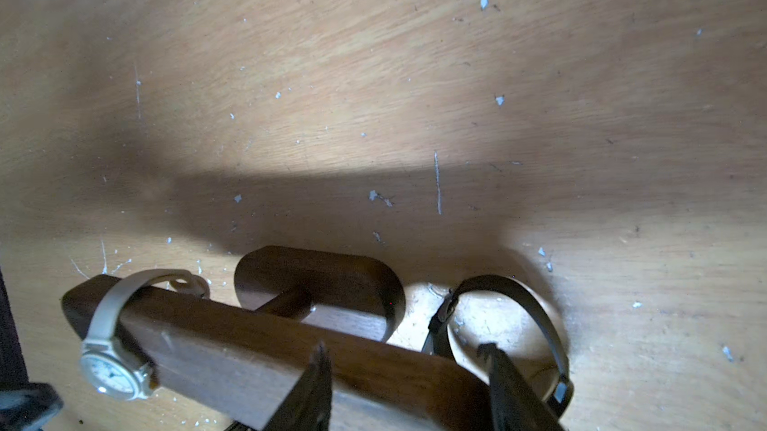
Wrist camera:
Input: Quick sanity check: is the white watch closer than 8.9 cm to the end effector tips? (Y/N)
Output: N
